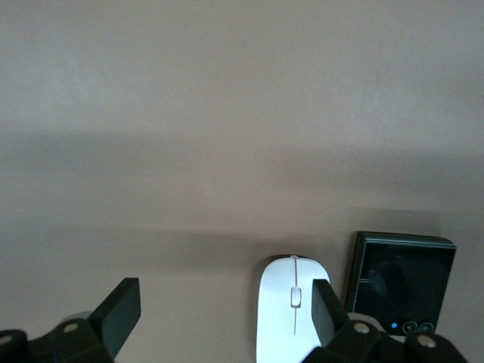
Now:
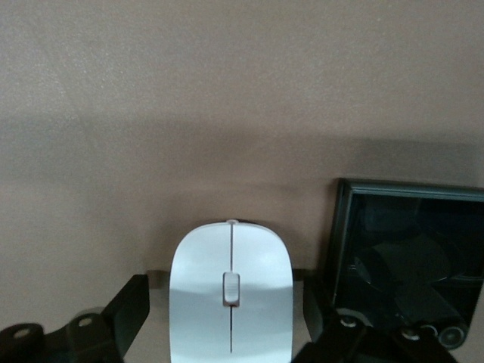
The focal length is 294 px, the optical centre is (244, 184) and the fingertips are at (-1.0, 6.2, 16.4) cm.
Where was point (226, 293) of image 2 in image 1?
[292, 299]
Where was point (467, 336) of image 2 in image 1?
[437, 329]
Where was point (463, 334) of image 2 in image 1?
[433, 327]
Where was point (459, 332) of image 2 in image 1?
[430, 325]
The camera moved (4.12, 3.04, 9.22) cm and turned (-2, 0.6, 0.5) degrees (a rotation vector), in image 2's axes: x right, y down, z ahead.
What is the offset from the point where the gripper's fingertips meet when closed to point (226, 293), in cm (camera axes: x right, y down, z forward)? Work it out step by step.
Match in image 1: (292, 299)
Lens distortion: small
With the camera's turn undone = (292, 299) rotated by (2, -0.6, -0.5) degrees = (289, 287)
Shift in x = 289 - 226 = 63 px
Pixels from centre = 289 - 244 = 45 px
Depth = (focal length * move right - pixels from centre * move ahead) / shift = (294 * 4.12 - 45 * 9.22) / 63 = (1211.28 - 414.9) / 63 = 796.38 / 63 = 12.6 cm
Right of the camera = (x - centre x) * depth / focal length = (226 - 244) * 12.6 / 294 = -0.8 cm
Down from the camera = (y - centre y) * depth / focal length = (293 - 184) * 12.6 / 294 = 4.7 cm
Offset = (right, down, depth) - fingertips = (-0.8, 4.7, 12.6) - (-1.0, 6.2, 16.4) = (0.2, -1.5, -3.8) cm
Would the fingertips close on that exact spot? no
